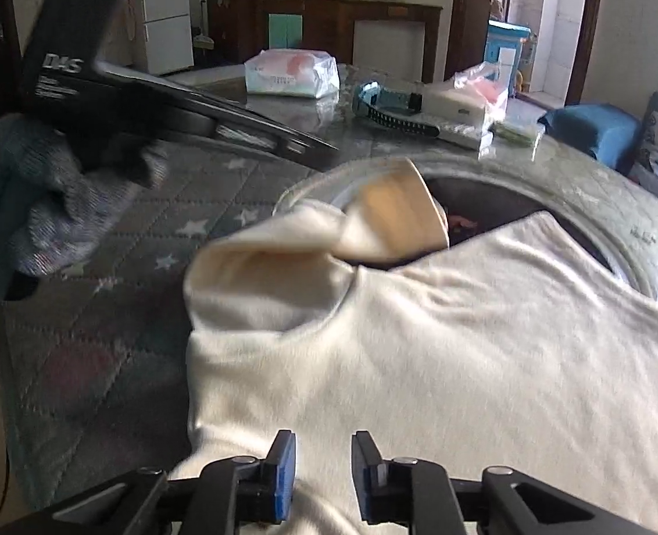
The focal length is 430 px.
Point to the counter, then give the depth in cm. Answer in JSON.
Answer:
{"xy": [101, 306], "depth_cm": 25.0}

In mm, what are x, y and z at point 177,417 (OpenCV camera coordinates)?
(-73, 70, 189)

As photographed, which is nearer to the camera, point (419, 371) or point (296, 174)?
point (419, 371)

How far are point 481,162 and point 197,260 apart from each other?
338mm

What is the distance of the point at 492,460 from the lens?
0.558 ft

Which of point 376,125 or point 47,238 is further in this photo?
point 376,125

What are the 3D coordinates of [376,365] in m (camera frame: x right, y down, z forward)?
(0.024, 0.049, 0.212)

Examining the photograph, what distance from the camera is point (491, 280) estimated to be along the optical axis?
0.923 feet

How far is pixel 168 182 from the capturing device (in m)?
0.386

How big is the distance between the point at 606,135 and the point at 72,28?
4.925ft

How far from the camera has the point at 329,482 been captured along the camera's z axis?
160 mm

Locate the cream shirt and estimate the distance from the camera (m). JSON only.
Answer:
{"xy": [467, 341], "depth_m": 0.232}

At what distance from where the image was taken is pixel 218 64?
401.6 centimetres

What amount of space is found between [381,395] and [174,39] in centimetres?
440.9

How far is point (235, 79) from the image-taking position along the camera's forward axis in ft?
2.303

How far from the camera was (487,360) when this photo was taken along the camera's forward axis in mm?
221

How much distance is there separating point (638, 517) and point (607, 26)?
7.284ft

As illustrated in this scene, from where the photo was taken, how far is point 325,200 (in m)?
0.360

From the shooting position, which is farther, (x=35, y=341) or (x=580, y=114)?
(x=580, y=114)
